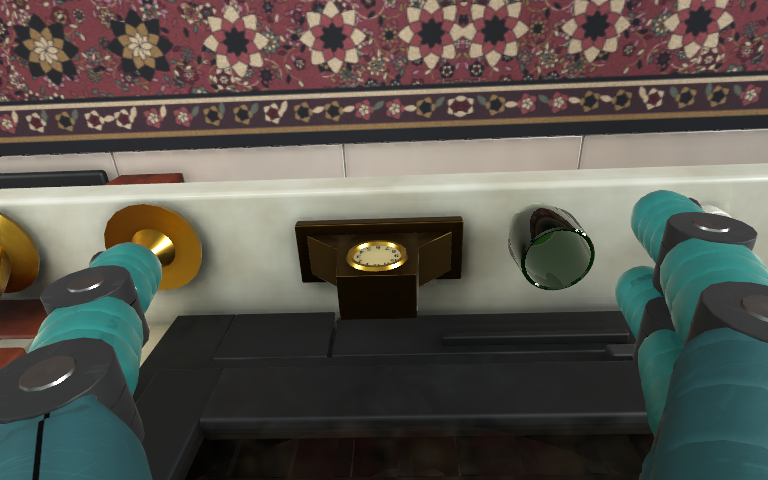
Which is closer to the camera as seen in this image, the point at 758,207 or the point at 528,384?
the point at 528,384

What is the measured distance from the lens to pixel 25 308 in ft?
1.393

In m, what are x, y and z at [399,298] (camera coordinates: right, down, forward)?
(0.012, 0.045, 0.340)

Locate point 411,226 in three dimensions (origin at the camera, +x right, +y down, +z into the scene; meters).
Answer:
(0.024, -0.012, 0.394)

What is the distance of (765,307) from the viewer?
2.65 inches

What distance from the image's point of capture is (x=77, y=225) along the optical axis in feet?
1.354

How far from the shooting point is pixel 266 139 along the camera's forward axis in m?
0.752

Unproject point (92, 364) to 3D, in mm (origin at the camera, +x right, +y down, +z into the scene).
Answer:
(-51, 22, 78)

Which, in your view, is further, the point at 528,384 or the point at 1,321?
the point at 1,321

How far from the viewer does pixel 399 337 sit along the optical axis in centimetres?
40.5

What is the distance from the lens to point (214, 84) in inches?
28.14

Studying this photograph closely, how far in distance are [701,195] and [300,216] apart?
1.157 ft

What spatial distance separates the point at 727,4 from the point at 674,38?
78 millimetres

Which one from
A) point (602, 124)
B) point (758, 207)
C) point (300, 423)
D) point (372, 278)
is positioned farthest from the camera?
point (602, 124)

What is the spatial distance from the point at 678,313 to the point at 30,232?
1.674 feet

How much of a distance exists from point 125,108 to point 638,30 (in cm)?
81.5

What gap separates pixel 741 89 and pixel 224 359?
0.841 m

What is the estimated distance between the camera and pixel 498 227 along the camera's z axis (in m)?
0.406

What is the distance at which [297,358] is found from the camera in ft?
1.255

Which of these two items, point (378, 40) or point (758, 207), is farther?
point (378, 40)

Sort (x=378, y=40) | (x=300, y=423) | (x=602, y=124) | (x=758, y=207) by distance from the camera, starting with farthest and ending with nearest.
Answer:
(x=602, y=124)
(x=378, y=40)
(x=758, y=207)
(x=300, y=423)

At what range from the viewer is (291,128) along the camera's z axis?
74.3 cm

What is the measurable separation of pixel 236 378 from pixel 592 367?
26.3cm
